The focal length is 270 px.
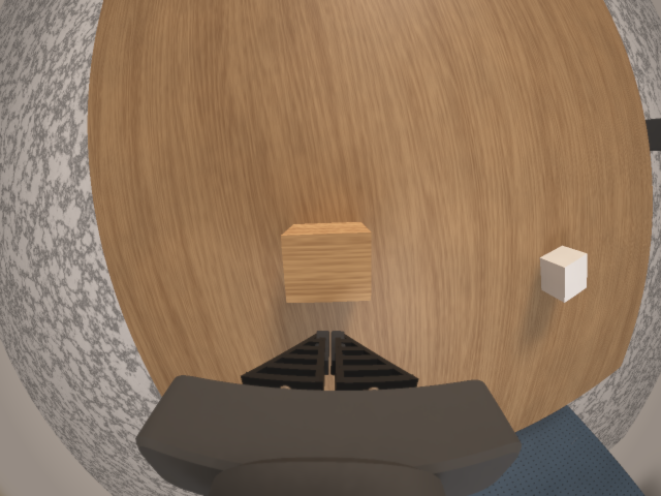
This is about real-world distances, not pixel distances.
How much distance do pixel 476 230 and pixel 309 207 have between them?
152 mm

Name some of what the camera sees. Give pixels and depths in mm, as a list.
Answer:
- block [326, 262]: 166 mm

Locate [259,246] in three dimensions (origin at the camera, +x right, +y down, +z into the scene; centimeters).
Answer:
(-6.0, -0.1, 22.2)

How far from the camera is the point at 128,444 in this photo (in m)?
1.354

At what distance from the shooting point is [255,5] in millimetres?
173

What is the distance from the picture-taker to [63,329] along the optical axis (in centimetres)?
111.6

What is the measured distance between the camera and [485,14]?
16.9cm

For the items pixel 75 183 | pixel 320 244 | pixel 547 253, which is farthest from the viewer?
pixel 75 183

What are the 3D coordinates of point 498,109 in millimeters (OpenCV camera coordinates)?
(159, -132, 194)

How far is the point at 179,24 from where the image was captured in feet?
0.569

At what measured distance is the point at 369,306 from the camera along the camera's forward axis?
0.233m

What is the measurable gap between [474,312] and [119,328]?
1.595 metres

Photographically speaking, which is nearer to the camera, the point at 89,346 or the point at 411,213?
the point at 411,213

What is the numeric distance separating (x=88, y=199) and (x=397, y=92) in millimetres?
1493

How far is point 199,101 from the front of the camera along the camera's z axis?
0.195m

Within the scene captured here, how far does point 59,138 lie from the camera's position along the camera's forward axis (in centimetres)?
86.1

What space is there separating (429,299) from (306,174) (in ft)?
0.511

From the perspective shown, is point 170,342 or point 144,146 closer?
point 144,146
